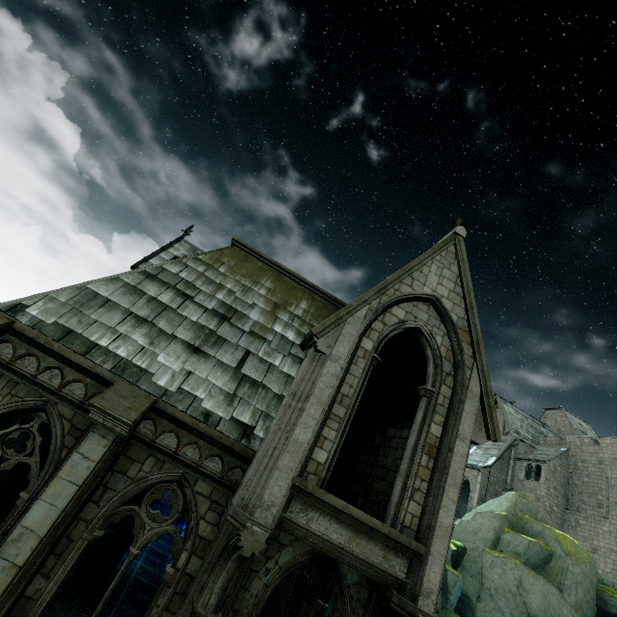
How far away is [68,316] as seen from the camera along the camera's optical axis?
722cm

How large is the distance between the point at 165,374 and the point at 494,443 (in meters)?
42.4

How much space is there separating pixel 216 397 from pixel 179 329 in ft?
7.11

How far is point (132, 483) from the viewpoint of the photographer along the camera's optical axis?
21.2 feet

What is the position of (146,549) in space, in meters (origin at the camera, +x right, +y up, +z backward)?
(-8.25, -12.21, -15.66)

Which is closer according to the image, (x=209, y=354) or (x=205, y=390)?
(x=205, y=390)

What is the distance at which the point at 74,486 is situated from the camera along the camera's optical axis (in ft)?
18.9

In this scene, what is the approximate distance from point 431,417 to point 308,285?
630 cm

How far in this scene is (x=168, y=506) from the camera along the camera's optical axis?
23828mm

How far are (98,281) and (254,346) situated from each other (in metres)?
4.44

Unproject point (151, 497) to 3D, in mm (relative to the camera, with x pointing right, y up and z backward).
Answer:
(-3378, -4085, -6652)

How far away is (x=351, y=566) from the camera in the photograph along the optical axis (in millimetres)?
6297

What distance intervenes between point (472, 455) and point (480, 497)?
603cm

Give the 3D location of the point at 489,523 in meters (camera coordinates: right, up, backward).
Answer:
(13.91, -16.58, -23.73)

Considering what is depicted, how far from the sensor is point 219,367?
317 inches

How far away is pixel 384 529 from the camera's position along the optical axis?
6.35 metres

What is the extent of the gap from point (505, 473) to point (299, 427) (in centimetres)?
3909

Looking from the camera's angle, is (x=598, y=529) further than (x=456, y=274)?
Yes

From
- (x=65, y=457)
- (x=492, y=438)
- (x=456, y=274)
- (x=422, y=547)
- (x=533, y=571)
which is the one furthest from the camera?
(x=533, y=571)

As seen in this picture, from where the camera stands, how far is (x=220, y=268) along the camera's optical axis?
10523mm

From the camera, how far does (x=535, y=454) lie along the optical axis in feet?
112

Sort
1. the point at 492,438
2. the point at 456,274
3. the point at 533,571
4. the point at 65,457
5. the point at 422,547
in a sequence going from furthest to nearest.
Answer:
the point at 533,571 → the point at 456,274 → the point at 492,438 → the point at 422,547 → the point at 65,457

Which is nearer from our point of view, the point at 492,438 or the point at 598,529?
the point at 492,438
